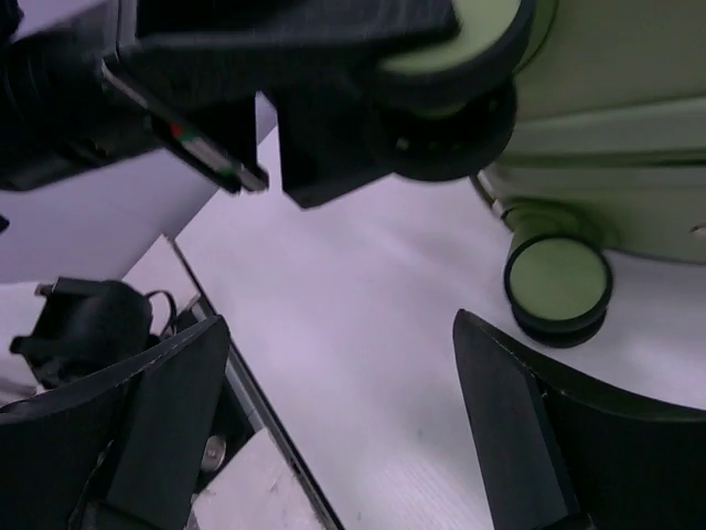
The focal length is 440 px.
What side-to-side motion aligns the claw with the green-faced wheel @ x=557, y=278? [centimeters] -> 11.4 centimeters to the right
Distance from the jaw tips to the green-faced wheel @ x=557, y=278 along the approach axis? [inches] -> 2.5 inches
